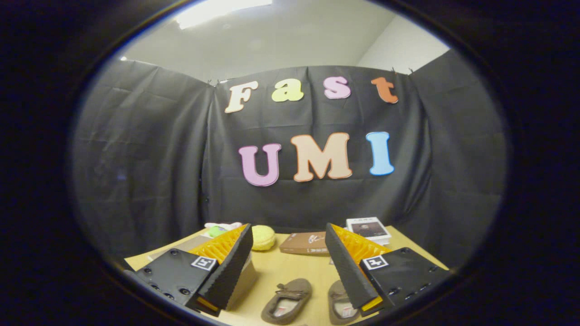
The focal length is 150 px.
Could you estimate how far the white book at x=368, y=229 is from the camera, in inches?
roughly 20.7 in
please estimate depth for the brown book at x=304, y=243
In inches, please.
roughly 21.8 in
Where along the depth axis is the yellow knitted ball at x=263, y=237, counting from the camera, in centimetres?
roughly 56.4 cm
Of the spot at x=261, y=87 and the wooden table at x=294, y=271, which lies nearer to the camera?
the wooden table at x=294, y=271
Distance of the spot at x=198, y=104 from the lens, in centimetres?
roughly 102.5 cm
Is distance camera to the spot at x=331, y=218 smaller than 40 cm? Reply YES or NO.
NO
